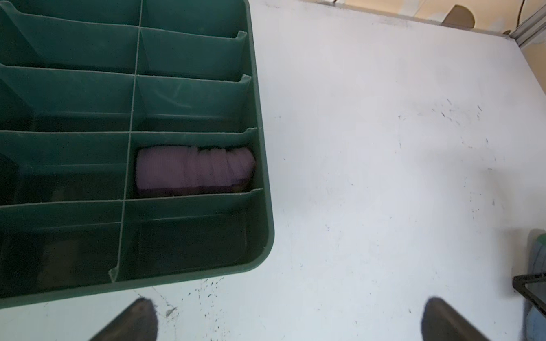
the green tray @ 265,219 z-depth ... 9.5 in
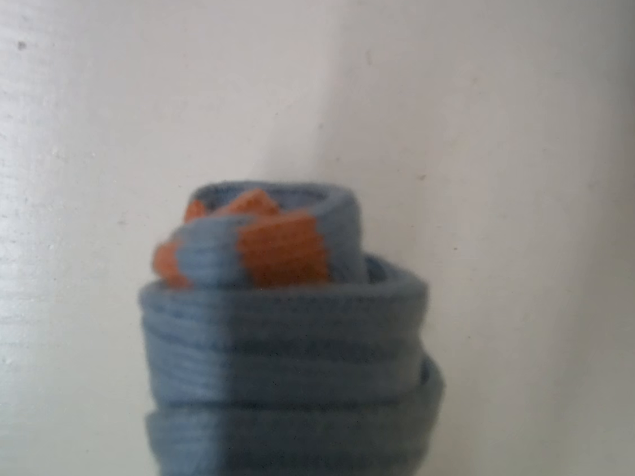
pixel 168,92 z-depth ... 4.9 in
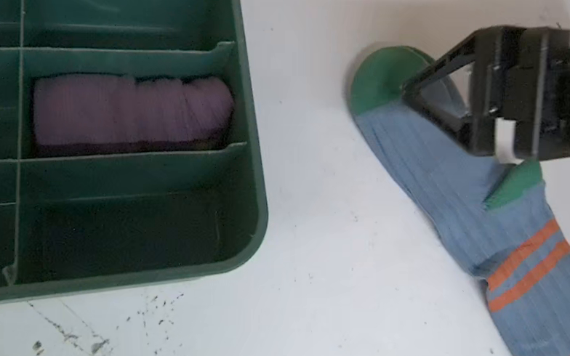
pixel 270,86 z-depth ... 14.6 in
